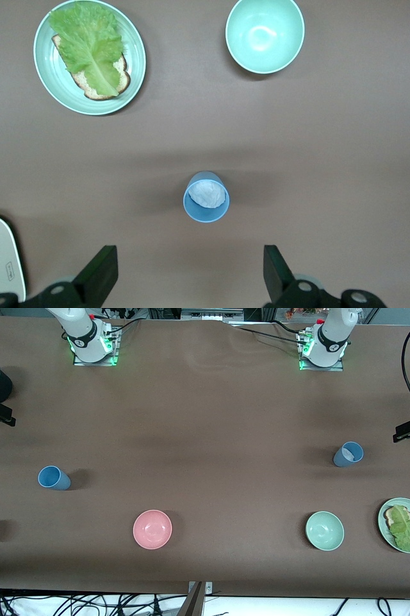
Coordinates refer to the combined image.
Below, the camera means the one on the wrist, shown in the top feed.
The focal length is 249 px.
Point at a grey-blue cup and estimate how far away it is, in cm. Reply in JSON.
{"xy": [206, 197], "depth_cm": 48.3}
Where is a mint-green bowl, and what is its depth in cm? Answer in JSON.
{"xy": [263, 33], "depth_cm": 46.4}
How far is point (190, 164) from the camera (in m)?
0.520
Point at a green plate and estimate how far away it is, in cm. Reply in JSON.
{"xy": [134, 77], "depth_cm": 47.5}
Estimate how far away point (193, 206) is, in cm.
47.3
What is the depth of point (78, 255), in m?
0.552
